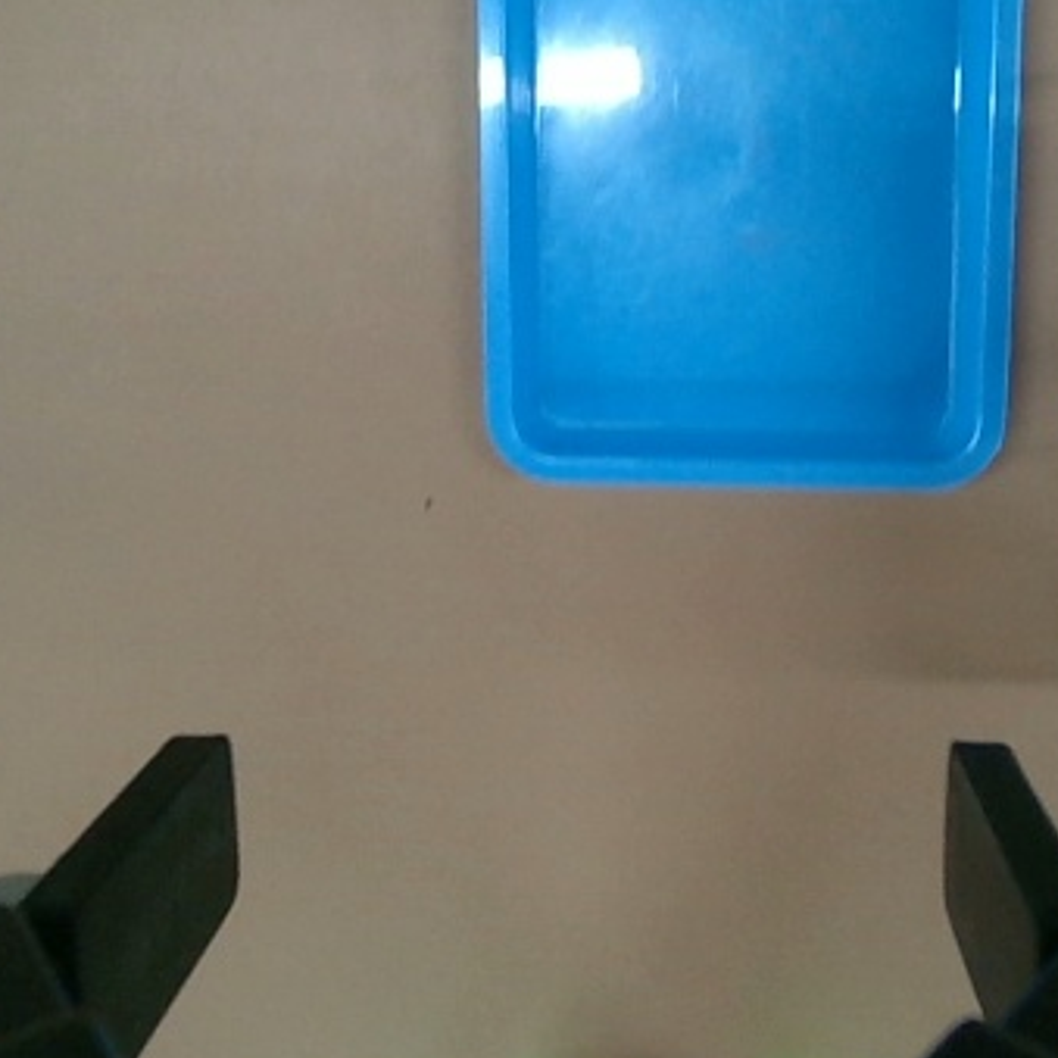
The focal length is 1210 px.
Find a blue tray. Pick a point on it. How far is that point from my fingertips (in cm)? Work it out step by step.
Where the fingertips would meet: pixel (589, 814), depth ~ 16.4 cm
Blue tray: pixel (756, 7), depth ~ 61.3 cm
Forward = object depth - fingertip depth = 61.3 - 16.4 = 44.9 cm
Right of the fingertips ~ 5.7 cm
Down from the fingertips ~ -23.9 cm
Distance = sqrt(forward**2 + right**2 + down**2) = sqrt(44.9**2 + 5.7**2 + (-23.9)**2) = 51.2 cm
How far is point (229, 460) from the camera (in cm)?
67.0
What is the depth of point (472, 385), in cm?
65.4
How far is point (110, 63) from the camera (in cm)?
64.1
